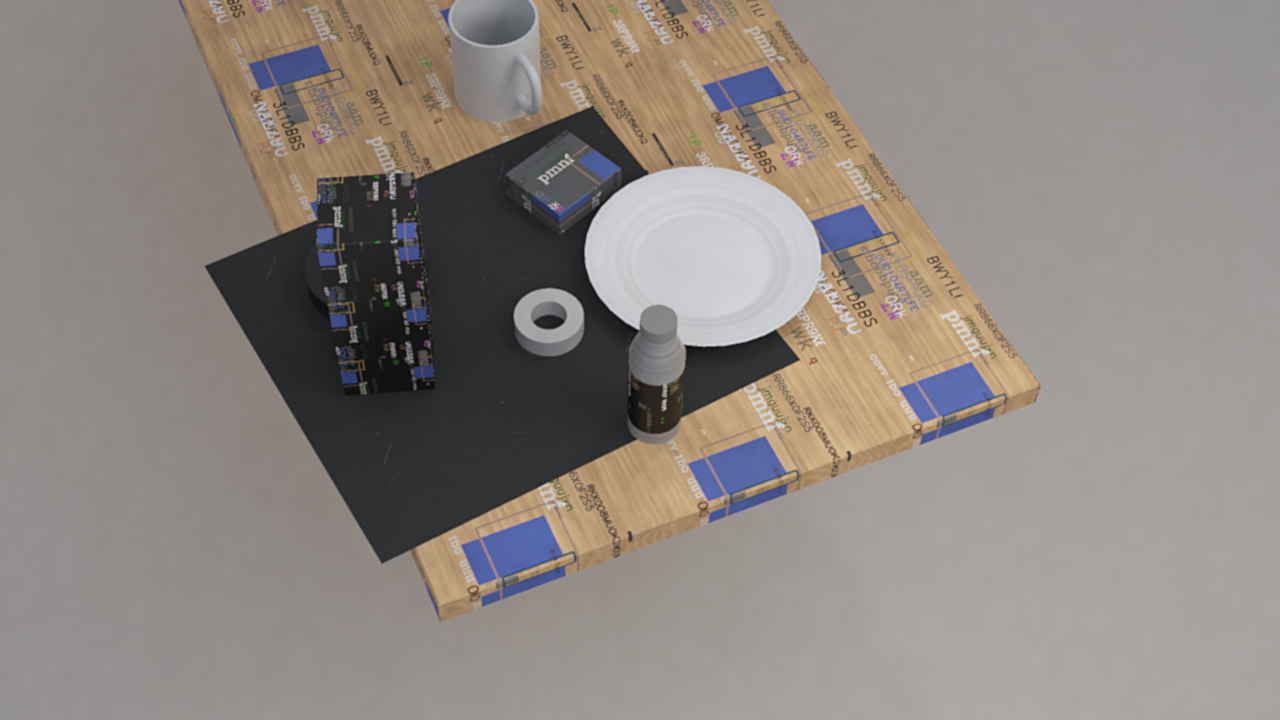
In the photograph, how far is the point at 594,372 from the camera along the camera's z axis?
5.105ft

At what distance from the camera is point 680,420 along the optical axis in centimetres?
151.1

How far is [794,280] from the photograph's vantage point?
160.5 centimetres

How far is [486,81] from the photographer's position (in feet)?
5.563

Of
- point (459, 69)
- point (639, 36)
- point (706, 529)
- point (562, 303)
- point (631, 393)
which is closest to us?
point (631, 393)

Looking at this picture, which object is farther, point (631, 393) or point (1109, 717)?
point (1109, 717)

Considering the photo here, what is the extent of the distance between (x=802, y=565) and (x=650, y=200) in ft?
2.202

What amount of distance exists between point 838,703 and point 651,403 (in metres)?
0.728

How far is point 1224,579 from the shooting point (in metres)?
2.169

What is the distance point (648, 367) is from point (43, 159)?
1.439 m

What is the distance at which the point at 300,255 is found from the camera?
1.630 metres

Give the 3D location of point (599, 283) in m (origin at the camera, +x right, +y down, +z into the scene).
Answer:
(-0.036, -0.068, 1.592)

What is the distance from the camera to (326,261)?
1.394m

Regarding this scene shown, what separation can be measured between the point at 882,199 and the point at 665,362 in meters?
0.365

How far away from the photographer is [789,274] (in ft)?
5.291

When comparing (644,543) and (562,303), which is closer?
(644,543)

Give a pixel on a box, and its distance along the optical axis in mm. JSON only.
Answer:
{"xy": [376, 282], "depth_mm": 1420}

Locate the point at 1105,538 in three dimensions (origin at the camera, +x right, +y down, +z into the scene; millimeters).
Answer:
(571, 219, 2201)
